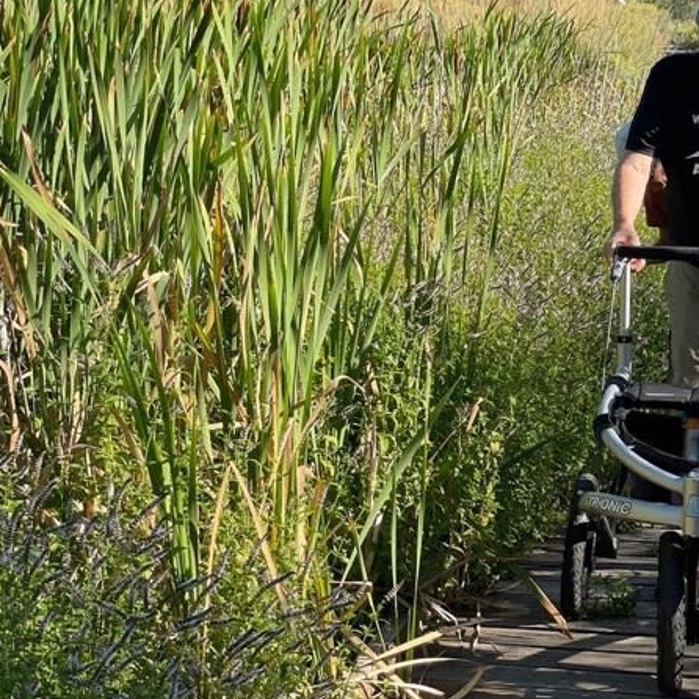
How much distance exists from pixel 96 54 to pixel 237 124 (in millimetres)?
382

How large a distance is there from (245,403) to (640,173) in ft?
5.57

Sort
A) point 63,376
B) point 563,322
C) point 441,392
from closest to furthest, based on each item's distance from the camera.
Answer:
point 63,376, point 441,392, point 563,322

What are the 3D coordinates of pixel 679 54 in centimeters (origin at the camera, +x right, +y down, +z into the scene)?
(94, -85, 487)

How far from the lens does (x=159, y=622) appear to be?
3.32 m

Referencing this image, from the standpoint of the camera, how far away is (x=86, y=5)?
364cm

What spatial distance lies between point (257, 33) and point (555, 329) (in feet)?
7.06

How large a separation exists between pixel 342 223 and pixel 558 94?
248 inches

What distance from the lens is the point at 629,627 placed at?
492cm

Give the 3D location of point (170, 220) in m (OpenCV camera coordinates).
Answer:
(-0.38, -0.27, 3.60)

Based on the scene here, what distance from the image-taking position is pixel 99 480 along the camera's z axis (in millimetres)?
3462

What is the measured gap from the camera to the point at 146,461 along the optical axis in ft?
10.8

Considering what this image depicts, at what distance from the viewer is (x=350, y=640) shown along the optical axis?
13.4ft

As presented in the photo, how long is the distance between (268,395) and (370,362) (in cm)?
77

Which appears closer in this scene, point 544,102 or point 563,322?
point 563,322

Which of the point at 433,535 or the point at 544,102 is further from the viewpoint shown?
the point at 544,102

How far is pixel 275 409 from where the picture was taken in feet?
12.0

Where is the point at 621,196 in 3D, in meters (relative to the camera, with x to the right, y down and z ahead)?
(0.77, -0.43, 4.83)

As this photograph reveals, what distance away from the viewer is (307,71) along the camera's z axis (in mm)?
4175

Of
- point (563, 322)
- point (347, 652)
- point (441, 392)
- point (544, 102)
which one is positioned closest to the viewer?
point (347, 652)

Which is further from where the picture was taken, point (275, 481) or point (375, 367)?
point (375, 367)

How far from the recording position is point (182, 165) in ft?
11.7

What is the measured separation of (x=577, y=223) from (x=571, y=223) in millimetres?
264
